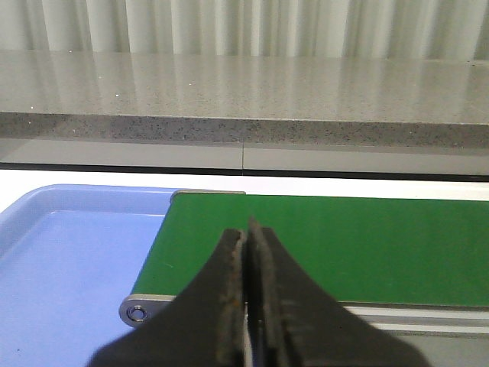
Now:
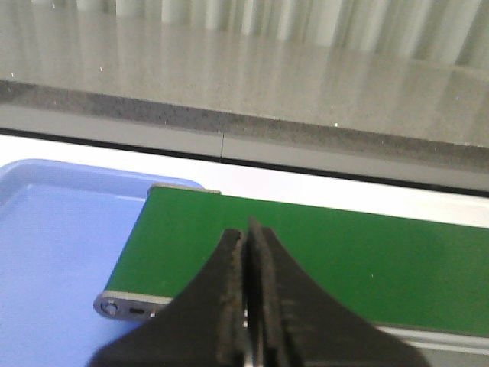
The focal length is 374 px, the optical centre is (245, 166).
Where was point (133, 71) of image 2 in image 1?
[148, 95]
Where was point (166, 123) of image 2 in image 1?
[184, 139]
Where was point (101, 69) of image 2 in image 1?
[117, 95]
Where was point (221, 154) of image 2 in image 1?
[242, 166]
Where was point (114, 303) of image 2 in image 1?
[141, 308]
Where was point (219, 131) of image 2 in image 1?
[238, 141]
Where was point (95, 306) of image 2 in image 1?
[120, 313]
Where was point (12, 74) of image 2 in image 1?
[31, 107]
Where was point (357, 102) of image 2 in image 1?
[378, 99]
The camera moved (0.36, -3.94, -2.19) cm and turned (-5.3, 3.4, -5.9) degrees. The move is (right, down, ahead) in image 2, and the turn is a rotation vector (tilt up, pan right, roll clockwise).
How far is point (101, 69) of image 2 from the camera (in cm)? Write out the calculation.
In image 1: (117, 95)
Lens distortion: small
With the camera's turn undone = (117, 95) rotated by (5.3, -3.4, 5.9) degrees = (98, 42)
Parallax in y = 42 - 69 = -27 px
Pixels from centre = 42 - 166 = -124 px
Depth = (focal length · move down - pixels from centre · move ahead) / parallax = (374 · (-3.94) - (-124) · (-2.19)) / (-27) = (-1473.56 - 271.56) / (-27) = -1745.12 / (-27) = 64.6 cm
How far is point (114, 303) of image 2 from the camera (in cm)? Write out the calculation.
In image 1: (141, 308)
Lens distortion: small
With the camera's turn undone = (141, 308) rotated by (5.3, -3.4, 5.9) degrees = (108, 260)
Parallax in y = 260 - 303 = -43 px
Pixels from centre = 260 - 166 = 94 px
Depth = (focal length · move down - pixels from centre · move ahead) / parallax = (374 · (-3.94) - 94 · (-2.19)) / (-43) = (-1473.56 - (-205.86)) / (-43) = -1267.7 / (-43) = 29.5 cm
